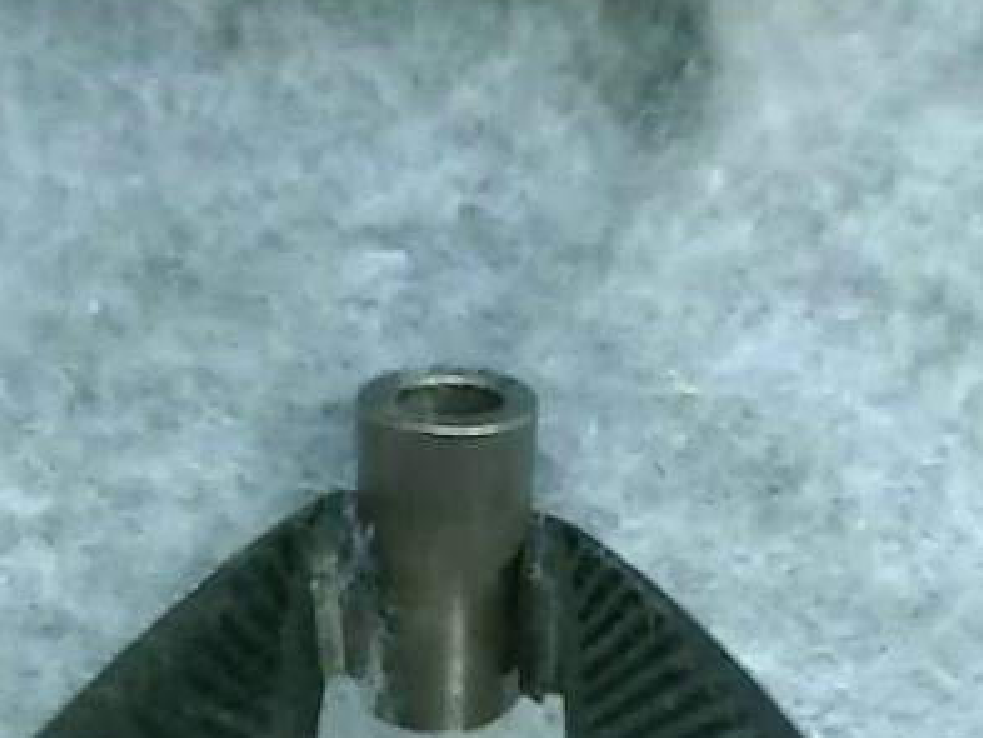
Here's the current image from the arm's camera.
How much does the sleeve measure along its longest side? 0.037m
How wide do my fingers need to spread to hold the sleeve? 0.023m
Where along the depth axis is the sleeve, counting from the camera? 0.109m
